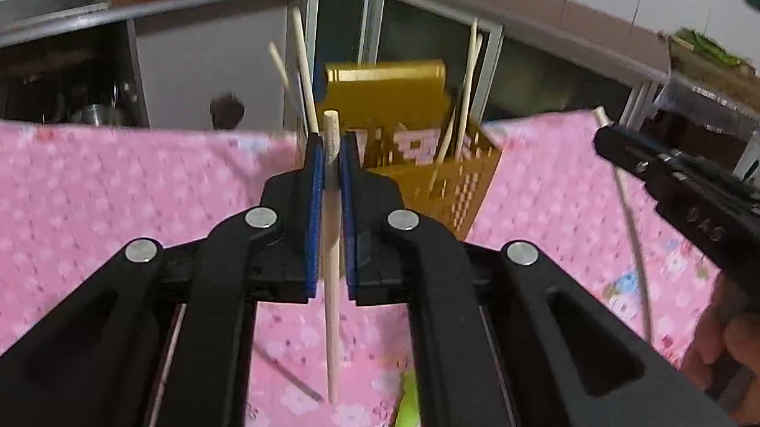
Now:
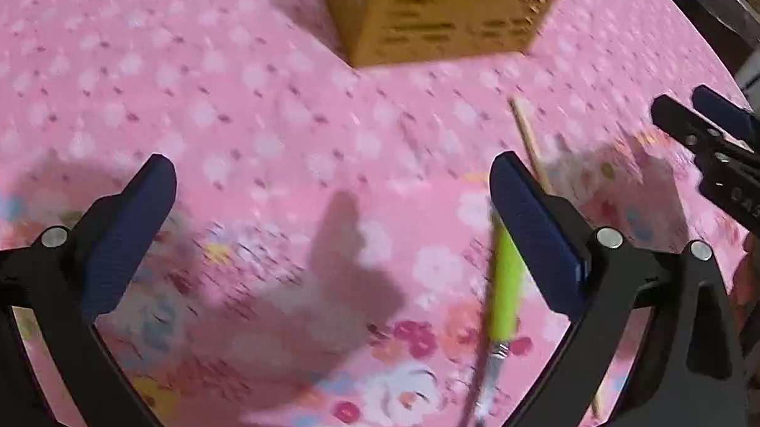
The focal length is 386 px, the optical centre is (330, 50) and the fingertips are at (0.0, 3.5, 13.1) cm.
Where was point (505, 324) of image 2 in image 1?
out of view
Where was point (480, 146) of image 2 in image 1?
[397, 338]
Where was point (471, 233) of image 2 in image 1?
[381, 396]
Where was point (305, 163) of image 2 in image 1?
[264, 347]
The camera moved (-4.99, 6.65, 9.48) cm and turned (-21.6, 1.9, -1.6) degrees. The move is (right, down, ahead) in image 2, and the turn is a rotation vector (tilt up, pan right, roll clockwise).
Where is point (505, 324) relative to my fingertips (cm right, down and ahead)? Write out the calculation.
Match in image 1: out of view, so can't triangulate
Depth ≈ 13.0 cm
Right of the camera ≈ 8.1 cm
Down from the camera ≈ 12.6 cm
From the fingertips = (right, down, depth) - fingertips = (8.1, 12.6, 13.0) - (0.0, 3.5, 13.1) = (8.1, 9.1, -0.1) cm
Would the fingertips close on that exact spot? no
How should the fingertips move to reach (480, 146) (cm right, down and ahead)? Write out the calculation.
Match in image 1: (397, 338)
Lens distortion: large, but it mostly cancels out here
With the camera's turn undone = (397, 338) rotated by (21.6, -1.9, 1.6) degrees = (369, 155)
Parallax in x = 369 - 480 = -111 px
Pixels from centre = 369 - 330 = 39 px
Depth = (focal length × move right - pixels from centre × move ahead) / parallax = (386 × (-4.99) - 39 × 9.48) / (-111) = (-1926.14 - 369.72) / (-111) = -2295.86 / (-111) = 20.7 cm
Right of the camera ≈ 8.7 cm
Down from the camera ≈ 5.6 cm
From the fingertips = (right, down, depth) - fingertips = (8.7, 5.6, 20.7) - (0.0, 3.5, 13.1) = (8.7, 2.1, 7.6) cm
Would the fingertips close on that exact spot? no
